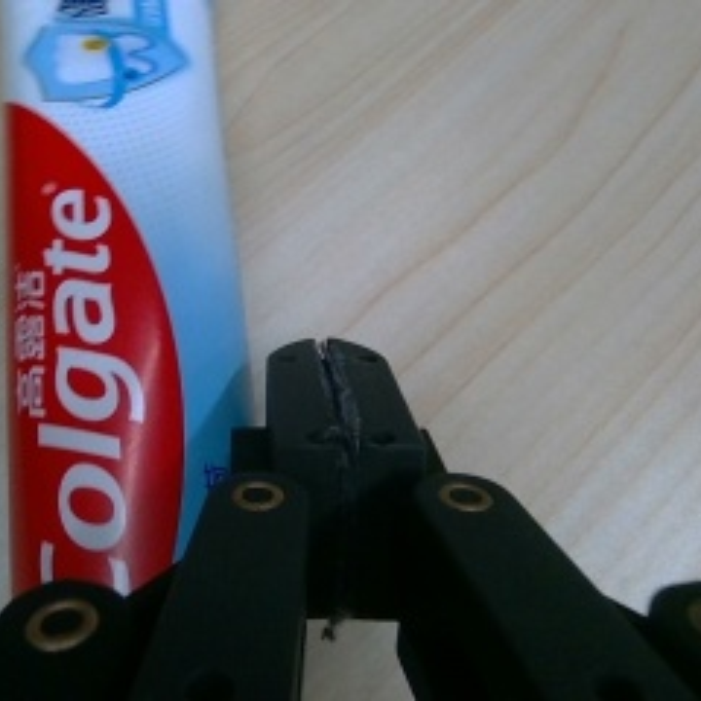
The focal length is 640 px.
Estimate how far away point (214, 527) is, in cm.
6.7
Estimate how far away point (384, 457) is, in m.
0.078
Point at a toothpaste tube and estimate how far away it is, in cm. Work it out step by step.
Pixel: (127, 313)
Edges: (9, 297), (237, 293)
Apparent span = √((237 - 9)² + (297 - 293)²) = 228 px
Actual span ≈ 4.0 cm
Distance from the camera = focal length · actual span / apparent span = 640 · 4.0 / 228 = 11.2 cm
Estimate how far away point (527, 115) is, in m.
0.157
